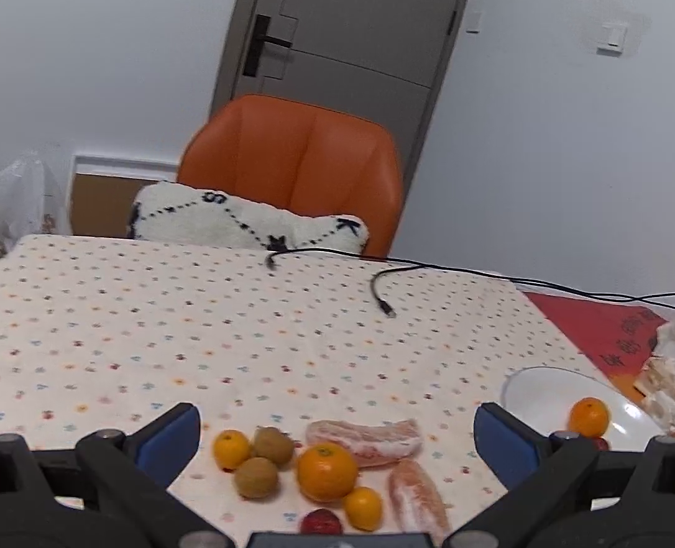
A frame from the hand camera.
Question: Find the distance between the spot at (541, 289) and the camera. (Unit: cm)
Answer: 74.7 cm

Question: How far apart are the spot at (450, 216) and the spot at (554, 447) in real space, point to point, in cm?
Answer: 164.1 cm

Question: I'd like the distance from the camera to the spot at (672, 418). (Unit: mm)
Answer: 403 mm

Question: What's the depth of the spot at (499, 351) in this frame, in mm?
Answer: 503 mm

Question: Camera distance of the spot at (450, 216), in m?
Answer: 1.673 m

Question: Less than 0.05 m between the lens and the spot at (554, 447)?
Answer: No

